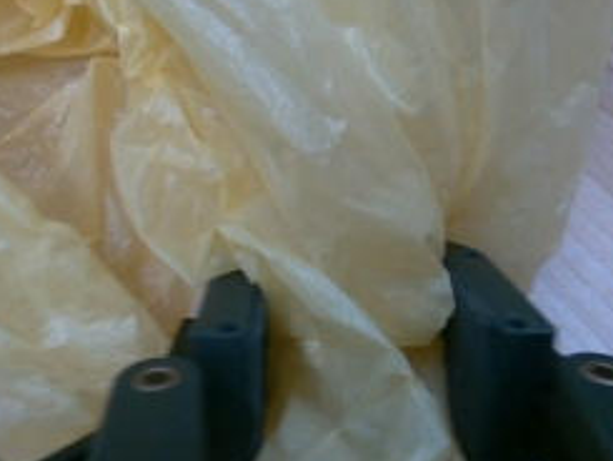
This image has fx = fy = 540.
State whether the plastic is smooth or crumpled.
Crumpled
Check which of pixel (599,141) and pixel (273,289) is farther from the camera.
Pixel (599,141).
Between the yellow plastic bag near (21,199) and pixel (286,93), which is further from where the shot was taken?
Probably the yellow plastic bag near (21,199).
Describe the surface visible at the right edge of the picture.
A pale, light-coloured surface with faint lines
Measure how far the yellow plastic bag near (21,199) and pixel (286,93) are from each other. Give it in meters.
Just about 0.063 m.
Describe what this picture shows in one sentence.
A thin, translucent yellow plastic bag fills most of the view, with the two dark fingers of a gripper pressed against it.
